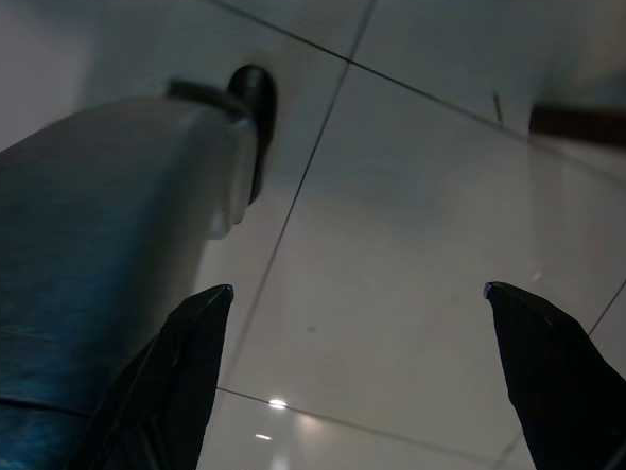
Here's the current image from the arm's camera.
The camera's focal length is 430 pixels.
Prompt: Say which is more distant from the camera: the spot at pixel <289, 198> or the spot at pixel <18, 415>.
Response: The spot at pixel <289, 198>

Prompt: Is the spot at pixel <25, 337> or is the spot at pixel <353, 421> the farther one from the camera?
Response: The spot at pixel <353, 421>

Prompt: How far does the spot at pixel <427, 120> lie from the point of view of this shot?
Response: 23.0 in

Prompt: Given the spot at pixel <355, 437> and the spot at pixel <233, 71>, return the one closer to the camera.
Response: The spot at pixel <233, 71>

